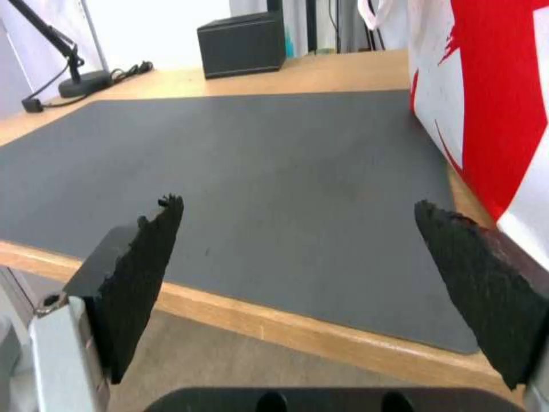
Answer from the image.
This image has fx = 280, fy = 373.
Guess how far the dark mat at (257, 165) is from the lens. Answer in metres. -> 0.358 metres
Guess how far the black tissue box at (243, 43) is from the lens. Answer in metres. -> 0.678 metres
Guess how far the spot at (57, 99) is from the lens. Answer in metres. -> 0.813 metres
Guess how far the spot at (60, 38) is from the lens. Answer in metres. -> 0.820 metres
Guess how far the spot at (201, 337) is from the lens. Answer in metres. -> 1.133 metres
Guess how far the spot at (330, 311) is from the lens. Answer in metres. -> 0.198 metres
